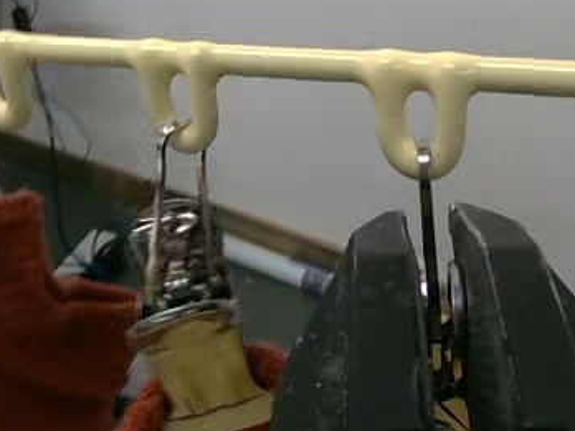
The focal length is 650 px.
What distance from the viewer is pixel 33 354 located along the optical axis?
0.612 ft

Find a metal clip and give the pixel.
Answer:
(428, 265)

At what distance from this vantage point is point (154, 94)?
131 mm

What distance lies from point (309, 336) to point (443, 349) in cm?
2.2

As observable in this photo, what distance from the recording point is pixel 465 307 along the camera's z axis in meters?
0.083

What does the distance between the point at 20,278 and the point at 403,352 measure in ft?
0.476

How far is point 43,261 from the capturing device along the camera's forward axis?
0.191 m

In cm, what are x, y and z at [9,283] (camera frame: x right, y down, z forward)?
(-7.3, 1.8, 18.5)

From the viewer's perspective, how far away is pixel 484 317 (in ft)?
0.241

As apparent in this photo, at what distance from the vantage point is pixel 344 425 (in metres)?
0.062

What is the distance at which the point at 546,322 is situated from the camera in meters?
0.069

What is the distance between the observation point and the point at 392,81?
4.18 inches

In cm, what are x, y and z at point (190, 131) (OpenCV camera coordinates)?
(-1.9, -1.7, 13.5)
